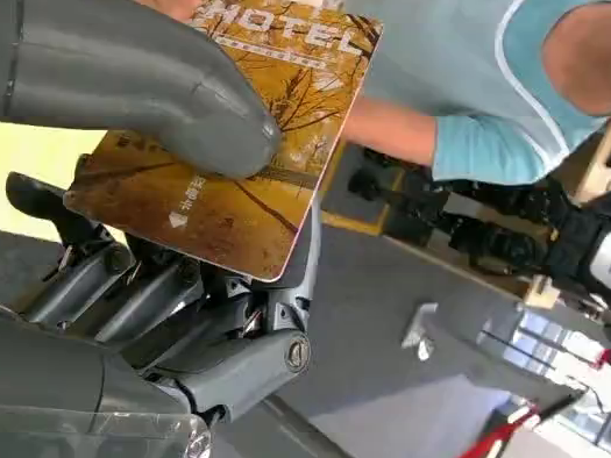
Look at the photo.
**Question:** Estimate the camera's range to pixel <14, 133>.
A) 772 millimetres
B) 425 millimetres
C) 1401 millimetres
**Answer:** B

**Question:** Pixel <35, 262> — depth?
A) 1303 millimetres
B) 3701 millimetres
C) 2196 millimetres
D) 6238 millimetres
**Answer:** A

**Question:** how far between pixel <362, 124> and pixel <551, 58>
A) 121 millimetres
B) 1239 millimetres
C) 570 millimetres
D) 262 millimetres
**Answer:** D

**Question:** How far is pixel <14, 133> to pixel <572, 217>?
A) 1898 millimetres
B) 4075 millimetres
**Answer:** A

